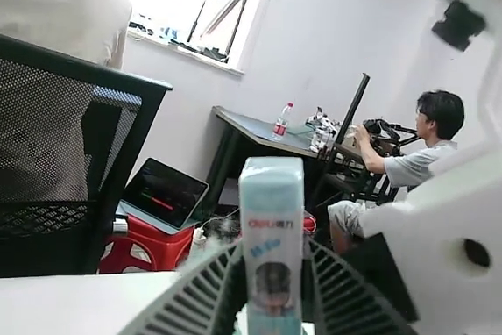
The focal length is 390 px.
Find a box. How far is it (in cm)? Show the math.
Position in the image: (272, 215)
Opposite edges: (244, 259), (301, 259)
Span in the image = 301 - 244 = 57 px
True span ≈ 1.7 cm
Distance = focal length * true span / span in the image = 390 * 1.7 / 57 = 11.6 cm
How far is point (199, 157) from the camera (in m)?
2.235
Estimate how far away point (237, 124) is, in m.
2.008
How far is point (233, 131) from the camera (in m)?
2.107
